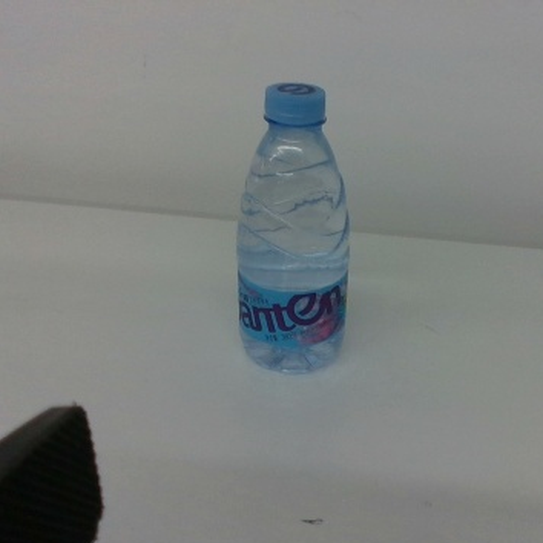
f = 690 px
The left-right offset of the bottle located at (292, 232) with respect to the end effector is three centimetres to the left.
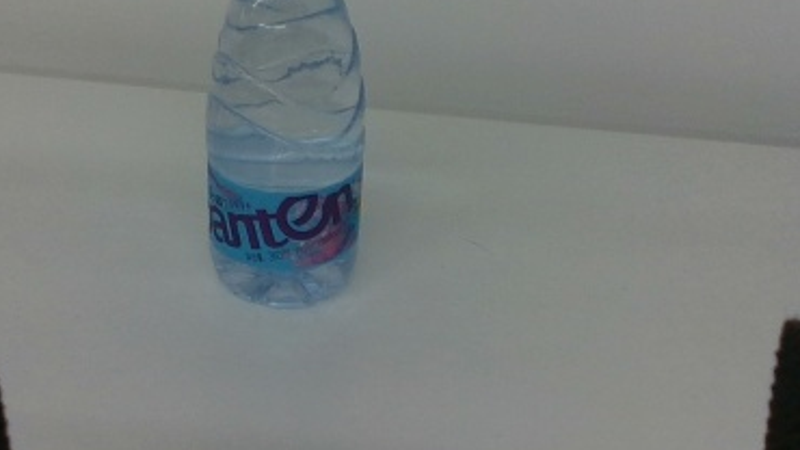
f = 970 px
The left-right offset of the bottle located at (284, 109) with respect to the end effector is three centimetres to the left.
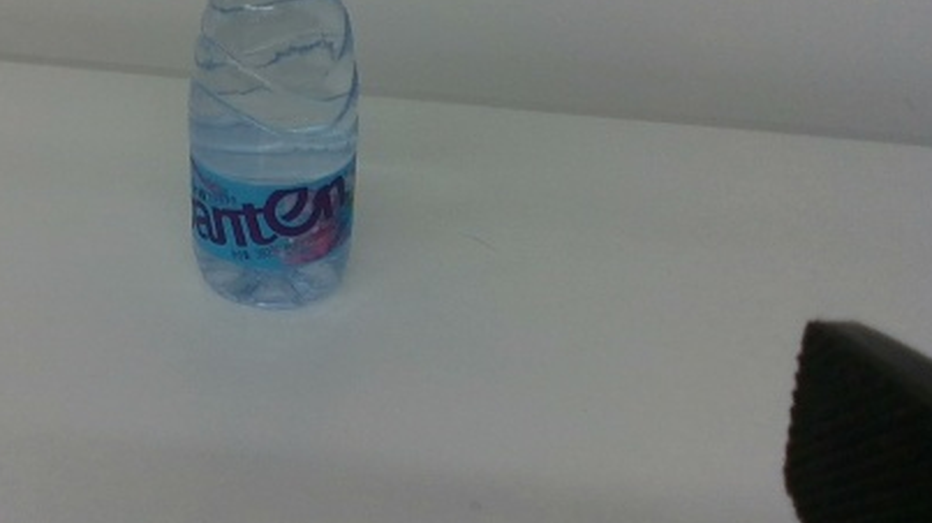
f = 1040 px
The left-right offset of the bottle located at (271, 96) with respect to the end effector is three centimetres to the left.
